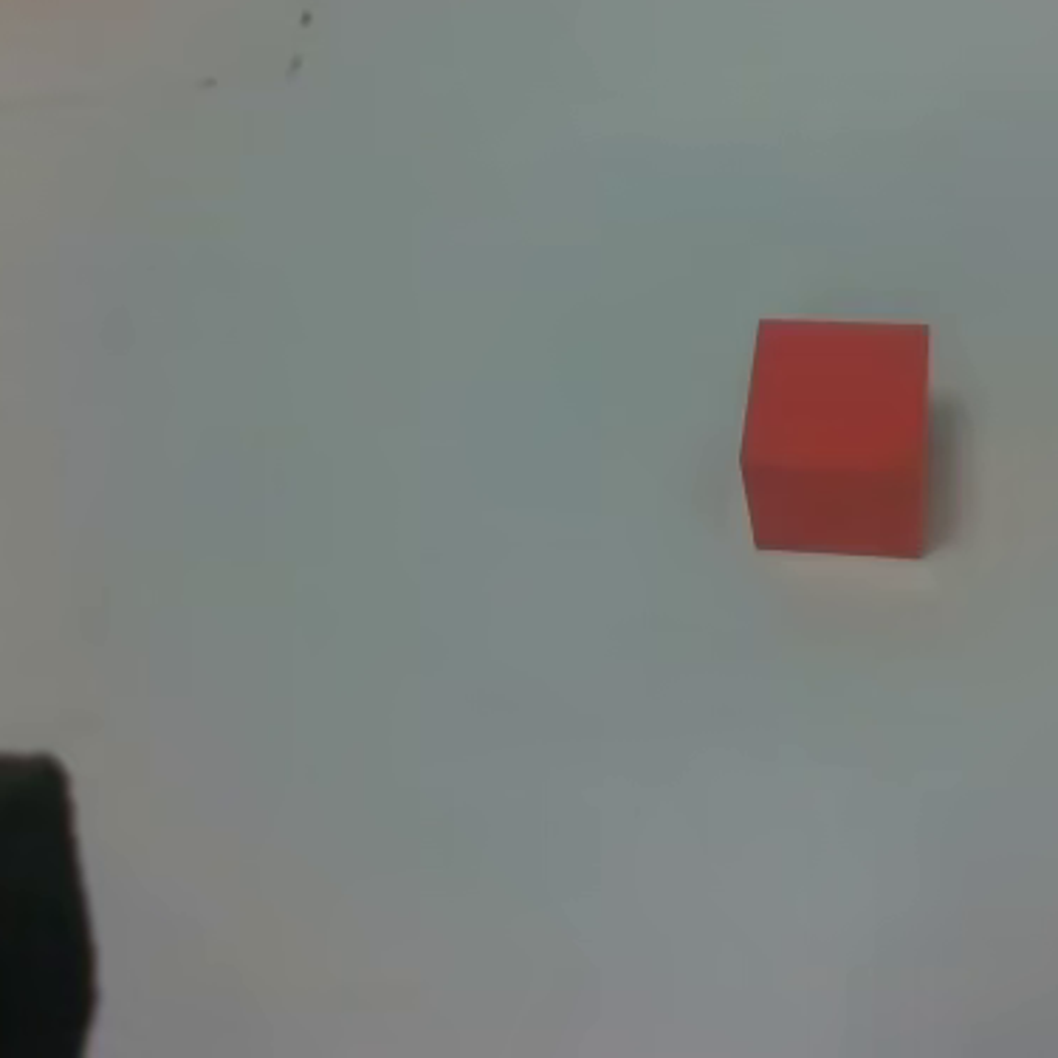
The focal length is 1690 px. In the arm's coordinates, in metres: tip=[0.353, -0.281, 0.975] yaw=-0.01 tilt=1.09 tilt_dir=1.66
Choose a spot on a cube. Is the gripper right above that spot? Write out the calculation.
Cube: pixel (836, 433)
Going straight down, the gripper lands: below the picture
Gap right in the picture ≈ 0.013 m
Gap up in the picture ≈ 0.175 m
Picture right, in the arm's axes = (cos(yaw), sin(yaw)) = (cos(-0.01), sin(-0.01)) = (1.000, -0.010)
Picture up, in the arm's axes = (-sin(yaw), cos(yaw)) = (0.010, 1.000)
Move = gap right × picture right + gap up × picture up = 0.013 × (1.000, -0.010) + 0.175 × (0.010, 1.000) = (0.015, 0.175) m
Goal = tip + move = (0.353, -0.281) + (0.015, 0.175) = (0.368, -0.106) m
Length of the move = √(0.015² + 0.175²) = 0.176 m
Lined up (within 0.02 m)? 0.176 ≥ 0.02, so no
